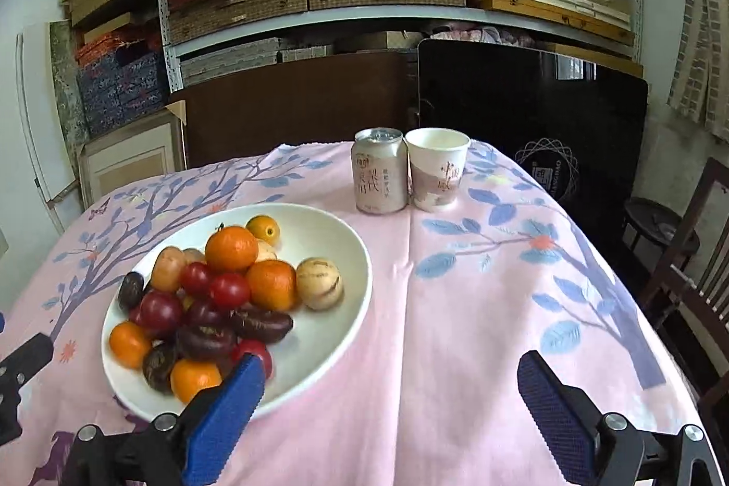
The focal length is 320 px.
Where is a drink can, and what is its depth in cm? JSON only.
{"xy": [380, 150], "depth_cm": 32.6}
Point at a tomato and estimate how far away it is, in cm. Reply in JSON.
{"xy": [229, 289], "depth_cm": 20.3}
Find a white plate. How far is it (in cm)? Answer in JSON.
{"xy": [301, 357], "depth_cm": 21.9}
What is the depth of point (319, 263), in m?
0.241
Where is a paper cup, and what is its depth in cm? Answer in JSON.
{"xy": [437, 153], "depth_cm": 31.5}
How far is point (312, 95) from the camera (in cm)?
96.5
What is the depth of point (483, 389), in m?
0.195
